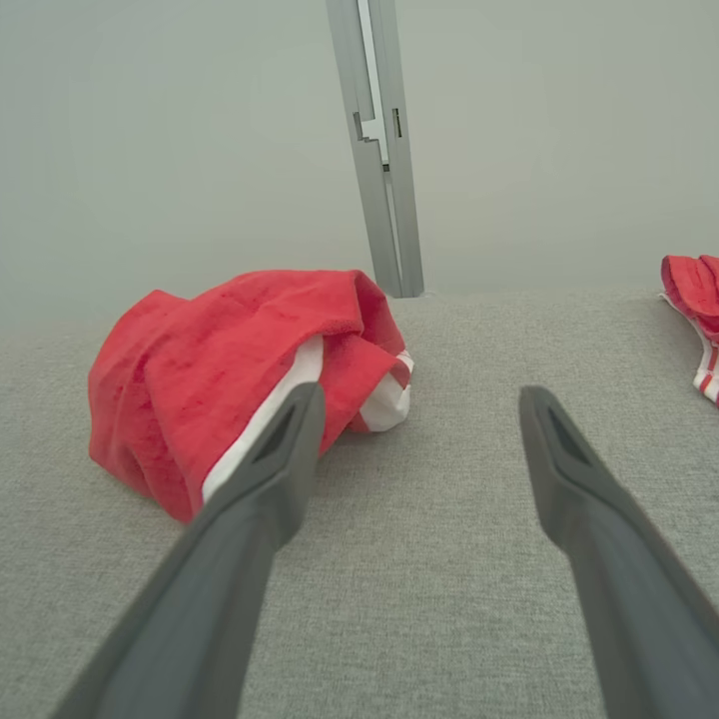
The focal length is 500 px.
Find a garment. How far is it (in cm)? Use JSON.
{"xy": [206, 358], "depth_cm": 21.9}
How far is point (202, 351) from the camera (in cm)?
22.3
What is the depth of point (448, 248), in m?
0.740
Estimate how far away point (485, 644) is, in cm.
18.3
